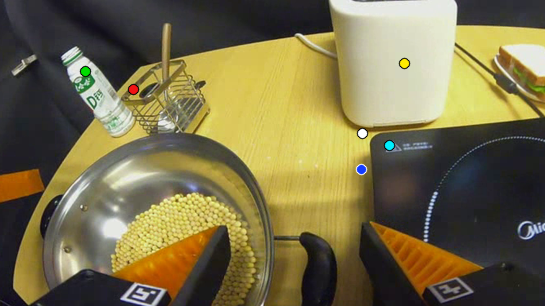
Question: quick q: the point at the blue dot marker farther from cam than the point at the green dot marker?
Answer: No

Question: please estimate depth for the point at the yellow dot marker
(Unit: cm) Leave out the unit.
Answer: 20.3

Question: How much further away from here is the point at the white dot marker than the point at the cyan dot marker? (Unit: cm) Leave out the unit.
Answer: 7.9

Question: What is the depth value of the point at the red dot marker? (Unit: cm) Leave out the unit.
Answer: 32.6

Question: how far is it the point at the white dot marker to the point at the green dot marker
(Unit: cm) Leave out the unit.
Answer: 42.1

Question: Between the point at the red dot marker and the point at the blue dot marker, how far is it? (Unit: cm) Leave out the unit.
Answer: 31.8

